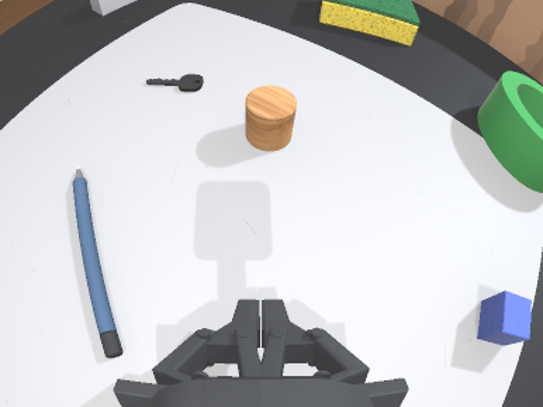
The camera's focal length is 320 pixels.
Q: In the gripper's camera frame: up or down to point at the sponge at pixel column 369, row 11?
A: up
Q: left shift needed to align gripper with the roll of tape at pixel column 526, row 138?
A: no
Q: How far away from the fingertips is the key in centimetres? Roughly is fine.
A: 19 cm
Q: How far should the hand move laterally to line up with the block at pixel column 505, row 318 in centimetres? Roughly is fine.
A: 14 cm to the right
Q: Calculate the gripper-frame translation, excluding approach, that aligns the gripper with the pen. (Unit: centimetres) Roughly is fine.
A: 9 cm to the left; 1 cm up
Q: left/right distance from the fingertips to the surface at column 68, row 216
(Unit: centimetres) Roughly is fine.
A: 13 cm to the left
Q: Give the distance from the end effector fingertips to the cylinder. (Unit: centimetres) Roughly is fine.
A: 11 cm
